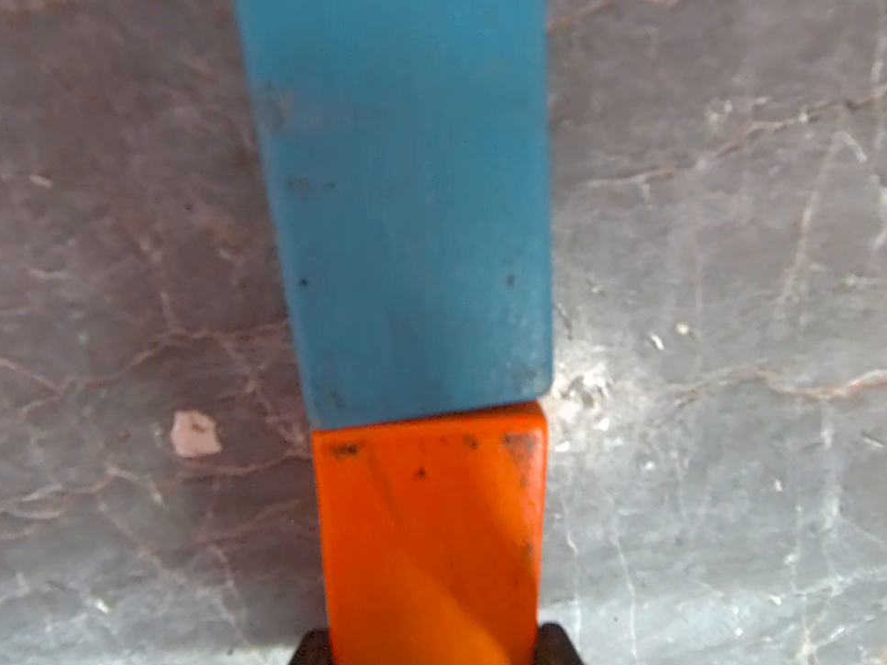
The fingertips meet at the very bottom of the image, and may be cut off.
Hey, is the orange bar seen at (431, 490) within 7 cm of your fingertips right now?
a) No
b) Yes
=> b
